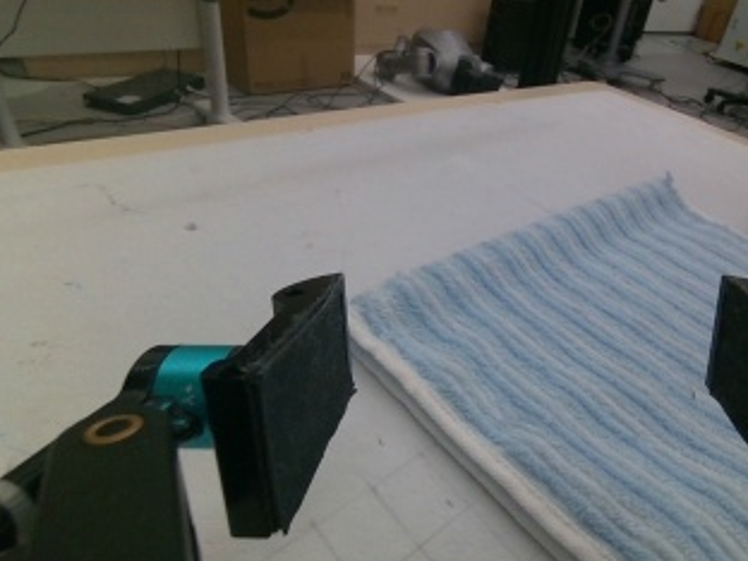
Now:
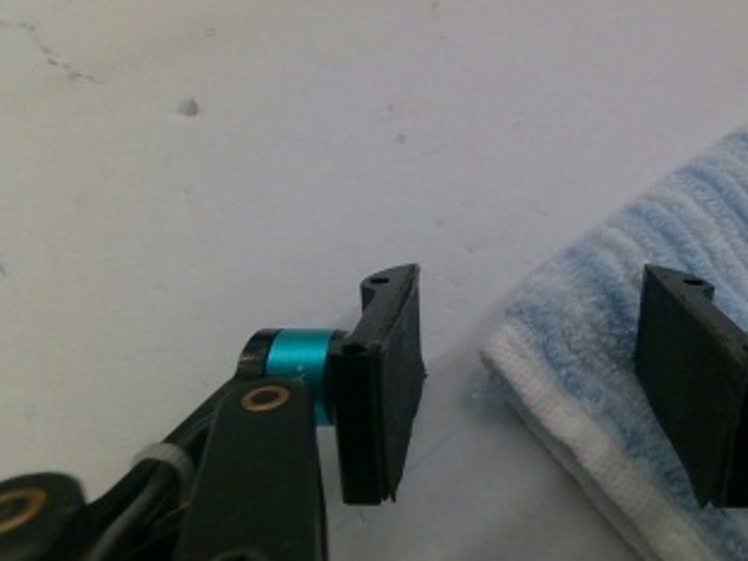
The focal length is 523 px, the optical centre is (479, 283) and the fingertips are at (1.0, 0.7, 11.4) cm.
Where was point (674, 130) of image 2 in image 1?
[456, 246]
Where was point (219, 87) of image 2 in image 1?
[209, 219]
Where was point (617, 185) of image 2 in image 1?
[419, 262]
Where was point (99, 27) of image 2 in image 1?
[142, 189]
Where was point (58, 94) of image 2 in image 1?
[115, 216]
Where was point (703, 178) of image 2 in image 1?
[457, 256]
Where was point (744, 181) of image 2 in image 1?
[476, 257]
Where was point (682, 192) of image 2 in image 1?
[445, 261]
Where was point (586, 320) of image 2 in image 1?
[388, 303]
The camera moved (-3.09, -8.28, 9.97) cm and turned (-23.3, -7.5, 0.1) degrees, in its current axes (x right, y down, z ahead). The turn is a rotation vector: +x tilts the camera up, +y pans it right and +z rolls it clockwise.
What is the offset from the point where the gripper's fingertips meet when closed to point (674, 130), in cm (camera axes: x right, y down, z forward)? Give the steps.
Match in image 1: (456, 246)
Lens distortion: small
Corrected for the turn = (456, 246) rotated by (23.3, 7.5, -0.1) degrees = (527, 12)
Shift in x = 527 − 674 = -147 px
Pixels from centre = 527 − 479 = 48 px
Depth = (focal length × move right − pixels from centre × move ahead) ÷ shift = (523 × (-3.09) − 48 × 9.97) ÷ (-147) = (-1616.07 − 478.56) ÷ (-147) = -2094.63 ÷ (-147) = 14.2 cm
Right of the camera = (x − centre x) × depth ÷ focal length = (674 − 479) × 14.2 ÷ 523 = 5.3 cm
Down from the camera = (y − centre y) × depth ÷ focal length = (130 − 283) × 14.2 ÷ 523 = -4.2 cm
From the fingertips = (right, down, depth) − fingertips = (5.3, -4.2, 14.2) − (1.0, 0.7, 11.4) = (4.3, -4.9, 2.8) cm
Is that point where the fingertips would close? no
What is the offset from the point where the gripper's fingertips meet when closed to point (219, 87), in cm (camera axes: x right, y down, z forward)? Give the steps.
Match in image 1: (209, 219)
Lens distortion: small
Corrected for the turn = (209, 219) rotated by (23.3, 7.5, -0.1) degrees = (260, -10)
Shift in y = -10 − 87 = -97 px
Pixels from centre = -10 − 283 = -293 px
Depth = (focal length × move down − pixels from centre × move ahead) ÷ shift = (523 × (-8.28) − (-293) × 9.97) ÷ (-97) = (-4330.44 − (-2921.21)) ÷ (-97) = -1409.23 ÷ (-97) = 14.5 cm
Right of the camera = (x − centre x) × depth ÷ focal length = (219 − 479) × 14.5 ÷ 523 = -7.2 cm
Down from the camera = (y − centre y) × depth ÷ focal length = (87 − 283) × 14.5 ÷ 523 = -5.4 cm
From the fingertips = (right, down, depth) − fingertips = (-7.2, -5.4, 14.5) − (1.0, 0.7, 11.4) = (-8.2, -6.1, 3.1) cm
Is that point where the fingertips would close? no
